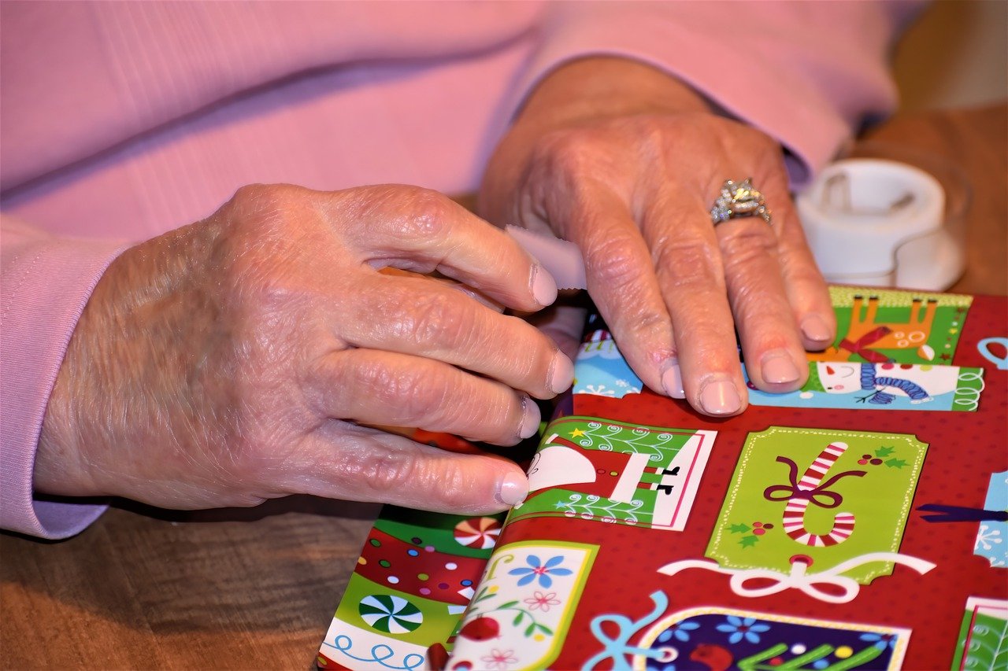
**How far back from the surface at (829, 400) is the white tape dispenser near (882, 225) along the optical axis?**
8.6 cm

**Which is more close to camera, the surface at (894, 261) or the surface at (850, 391)?**
The surface at (850, 391)

**Where along the depth axis is the surface at (968, 525), counting from the camera?**
35.5 cm

**what is distance between the white tape dispenser near (882, 225) and the surface at (968, 525)**
15.9 cm

**Between the surface at (829, 400) and the surface at (894, 261), how far is it?**
10.3 cm

